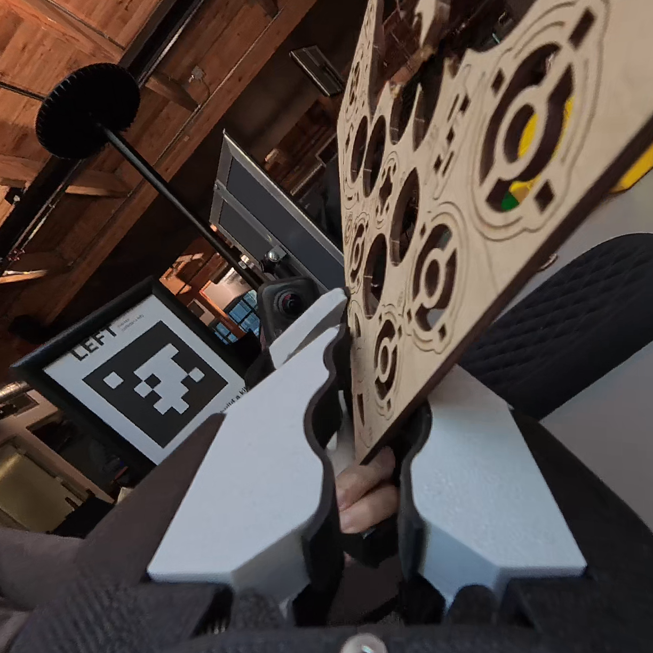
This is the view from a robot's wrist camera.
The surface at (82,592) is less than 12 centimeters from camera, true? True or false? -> true
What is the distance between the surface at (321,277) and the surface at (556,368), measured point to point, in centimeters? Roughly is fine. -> 56 centimeters
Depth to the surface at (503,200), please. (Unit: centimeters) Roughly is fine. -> 6 centimeters
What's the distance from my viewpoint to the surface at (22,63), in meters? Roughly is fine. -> 3.47 meters
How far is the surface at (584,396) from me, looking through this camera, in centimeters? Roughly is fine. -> 20 centimeters
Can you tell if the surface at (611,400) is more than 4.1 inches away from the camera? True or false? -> true
